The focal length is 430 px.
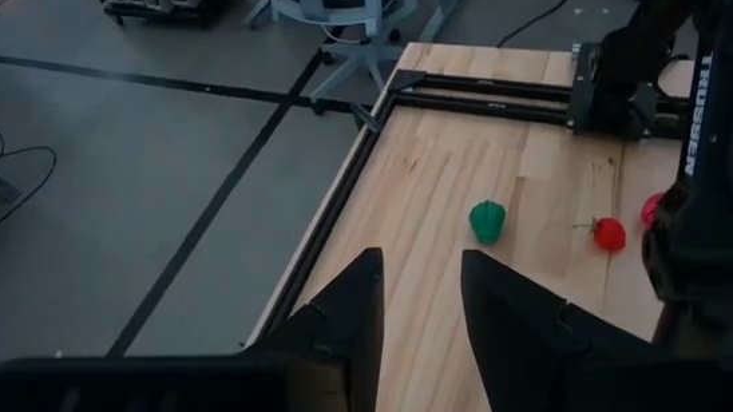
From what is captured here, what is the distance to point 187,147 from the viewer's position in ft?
7.247

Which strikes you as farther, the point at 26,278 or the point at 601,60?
the point at 26,278

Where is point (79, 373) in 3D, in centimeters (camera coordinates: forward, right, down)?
(3.6, -2.3, 1.4)

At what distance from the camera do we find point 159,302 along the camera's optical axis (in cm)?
169.3

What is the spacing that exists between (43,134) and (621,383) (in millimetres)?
3171

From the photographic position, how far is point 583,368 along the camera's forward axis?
54mm

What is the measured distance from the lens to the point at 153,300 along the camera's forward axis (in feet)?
5.603

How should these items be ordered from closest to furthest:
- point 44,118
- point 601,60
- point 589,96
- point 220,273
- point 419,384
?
point 419,384 → point 601,60 → point 589,96 → point 220,273 → point 44,118

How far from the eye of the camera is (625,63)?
0.555 m

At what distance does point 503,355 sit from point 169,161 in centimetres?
233.9

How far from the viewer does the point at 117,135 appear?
2.396m

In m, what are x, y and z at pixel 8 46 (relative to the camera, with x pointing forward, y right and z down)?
(3.344, -2.721, -1.219)

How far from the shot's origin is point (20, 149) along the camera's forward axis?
2.503 metres

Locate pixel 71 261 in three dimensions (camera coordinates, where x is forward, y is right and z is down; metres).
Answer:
(1.917, -1.277, 0.240)

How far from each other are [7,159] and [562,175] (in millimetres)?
2945

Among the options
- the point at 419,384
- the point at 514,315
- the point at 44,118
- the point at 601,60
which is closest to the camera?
the point at 514,315

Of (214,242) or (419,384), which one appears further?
(214,242)

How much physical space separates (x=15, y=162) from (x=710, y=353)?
3.087 meters

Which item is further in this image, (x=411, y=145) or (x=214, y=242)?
(x=214, y=242)

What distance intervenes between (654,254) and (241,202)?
1.758 meters

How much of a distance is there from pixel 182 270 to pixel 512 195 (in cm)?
149.3

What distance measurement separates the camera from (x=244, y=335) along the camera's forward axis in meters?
1.539

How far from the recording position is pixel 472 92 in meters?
0.781
